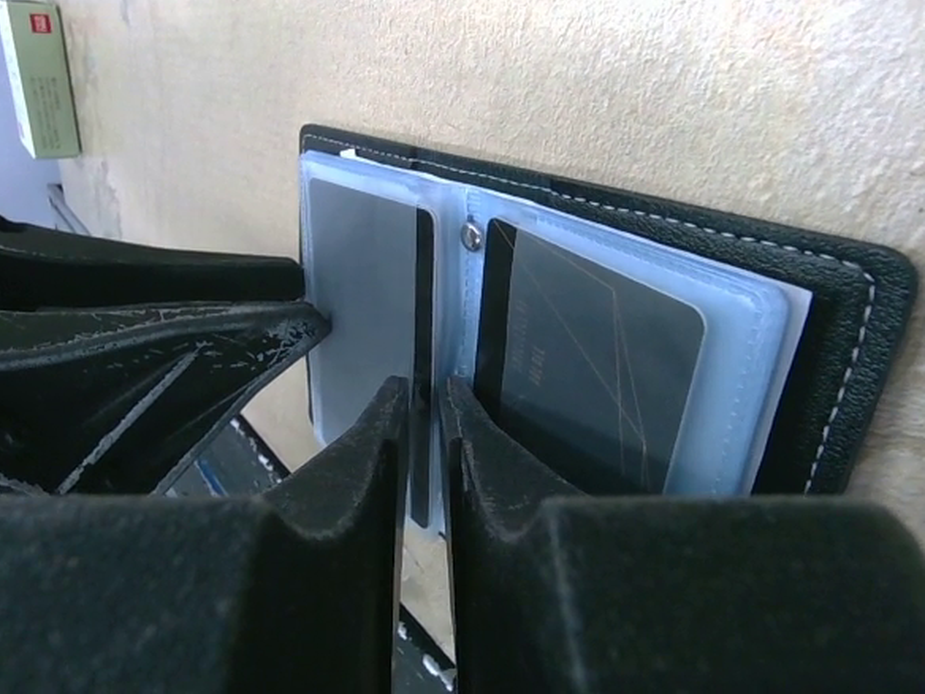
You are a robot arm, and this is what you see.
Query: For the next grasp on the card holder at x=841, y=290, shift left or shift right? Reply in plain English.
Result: In this image, the card holder at x=841, y=290 sits on the gripper's right.
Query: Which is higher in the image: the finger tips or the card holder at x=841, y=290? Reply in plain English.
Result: In the image, the card holder at x=841, y=290 appears higher than the finger tips.
